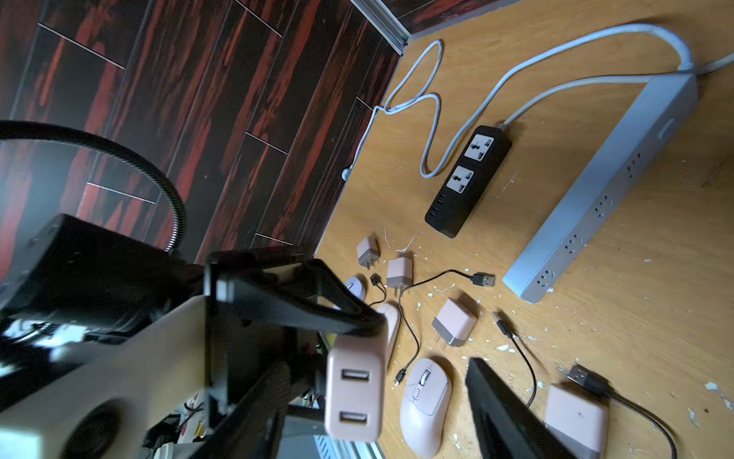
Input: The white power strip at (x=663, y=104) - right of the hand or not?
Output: Yes.
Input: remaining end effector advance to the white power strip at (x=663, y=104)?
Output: 0.180 meters.
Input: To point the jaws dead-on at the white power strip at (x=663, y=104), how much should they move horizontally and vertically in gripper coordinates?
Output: 0.249 meters right / 0.078 meters up.
